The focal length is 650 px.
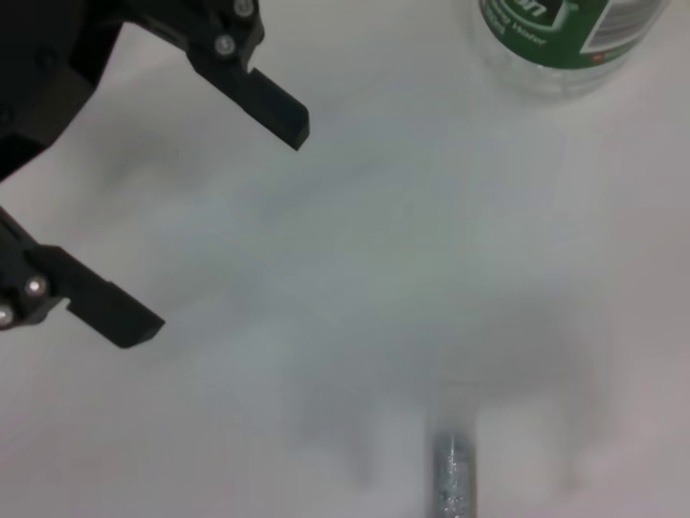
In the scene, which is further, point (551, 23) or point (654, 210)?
point (654, 210)

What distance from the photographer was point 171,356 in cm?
23.4

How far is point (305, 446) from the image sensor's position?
0.225 meters

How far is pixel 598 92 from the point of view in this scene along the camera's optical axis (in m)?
0.235

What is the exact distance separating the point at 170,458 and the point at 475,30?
0.611 feet

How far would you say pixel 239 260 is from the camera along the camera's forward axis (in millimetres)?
237

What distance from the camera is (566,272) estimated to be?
0.226 metres

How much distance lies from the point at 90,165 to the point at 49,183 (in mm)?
17

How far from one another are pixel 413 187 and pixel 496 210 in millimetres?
31

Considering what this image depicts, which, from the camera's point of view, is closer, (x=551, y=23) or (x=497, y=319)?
(x=551, y=23)

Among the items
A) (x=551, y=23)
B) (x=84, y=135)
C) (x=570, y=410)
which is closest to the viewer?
(x=551, y=23)

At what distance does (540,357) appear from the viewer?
22.3cm

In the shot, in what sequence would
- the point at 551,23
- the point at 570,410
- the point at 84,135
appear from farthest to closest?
the point at 84,135, the point at 570,410, the point at 551,23

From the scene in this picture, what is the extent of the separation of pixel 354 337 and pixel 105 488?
101 mm

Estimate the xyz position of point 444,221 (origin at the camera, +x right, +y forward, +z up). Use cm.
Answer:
(3.3, 23.3, 1.4)

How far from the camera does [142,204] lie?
0.243 metres

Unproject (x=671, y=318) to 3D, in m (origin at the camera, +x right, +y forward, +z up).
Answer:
(0.107, 0.221, -0.020)

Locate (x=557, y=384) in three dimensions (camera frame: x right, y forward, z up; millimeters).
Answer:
(69, 221, -42)

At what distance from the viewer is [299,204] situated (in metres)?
0.238

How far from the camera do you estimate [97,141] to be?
24.9cm

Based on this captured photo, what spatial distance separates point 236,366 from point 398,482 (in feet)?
0.225

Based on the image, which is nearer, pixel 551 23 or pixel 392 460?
pixel 551 23

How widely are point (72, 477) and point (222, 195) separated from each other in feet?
0.368
